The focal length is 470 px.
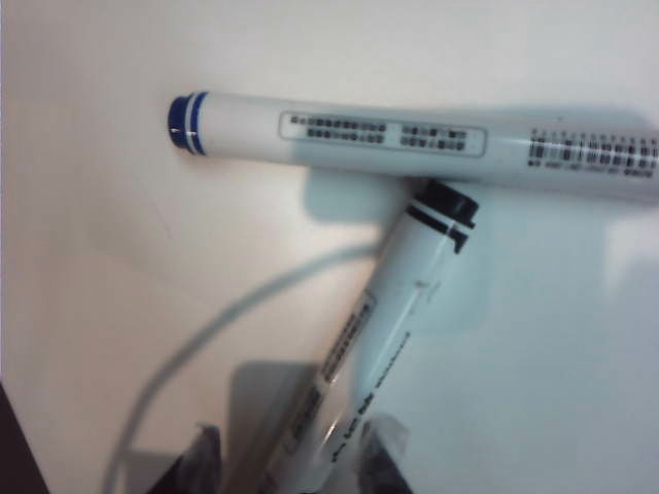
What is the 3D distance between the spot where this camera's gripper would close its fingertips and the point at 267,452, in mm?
42

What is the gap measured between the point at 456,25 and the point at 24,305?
14.3cm

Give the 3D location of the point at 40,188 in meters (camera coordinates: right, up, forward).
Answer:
(-0.084, 0.016, 0.135)

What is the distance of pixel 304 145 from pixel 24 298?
9.9 cm

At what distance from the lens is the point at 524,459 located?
0.391 ft

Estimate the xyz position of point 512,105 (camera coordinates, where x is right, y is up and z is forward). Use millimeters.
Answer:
(42, 33, 111)

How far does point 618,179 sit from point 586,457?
0.07m

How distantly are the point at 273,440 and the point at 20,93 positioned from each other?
12.1 cm

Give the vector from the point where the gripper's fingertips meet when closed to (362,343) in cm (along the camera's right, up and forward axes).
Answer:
(1.5, 1.4, 1.4)

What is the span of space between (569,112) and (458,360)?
0.07 meters

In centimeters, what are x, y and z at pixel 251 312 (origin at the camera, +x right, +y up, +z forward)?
(-2.3, -1.8, 12.7)

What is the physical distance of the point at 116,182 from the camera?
0.13 meters

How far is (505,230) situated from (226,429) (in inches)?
3.66

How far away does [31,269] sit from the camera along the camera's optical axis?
0.453 feet

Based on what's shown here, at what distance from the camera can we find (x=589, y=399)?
0.376 ft

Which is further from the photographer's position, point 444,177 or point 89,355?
point 89,355

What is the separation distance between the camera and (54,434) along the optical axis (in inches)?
5.63

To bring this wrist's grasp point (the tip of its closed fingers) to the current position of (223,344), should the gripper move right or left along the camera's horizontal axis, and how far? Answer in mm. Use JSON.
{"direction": "left", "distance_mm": 22}

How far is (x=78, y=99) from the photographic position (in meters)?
0.13

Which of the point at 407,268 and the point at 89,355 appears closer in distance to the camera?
the point at 407,268

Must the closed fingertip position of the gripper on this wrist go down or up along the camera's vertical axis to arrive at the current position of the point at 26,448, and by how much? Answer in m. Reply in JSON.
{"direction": "down", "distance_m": 0.026}

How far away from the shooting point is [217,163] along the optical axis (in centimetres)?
12.5

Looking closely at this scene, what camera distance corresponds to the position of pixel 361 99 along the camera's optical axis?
0.12 metres

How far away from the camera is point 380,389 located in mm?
123

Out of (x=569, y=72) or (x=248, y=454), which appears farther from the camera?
(x=248, y=454)
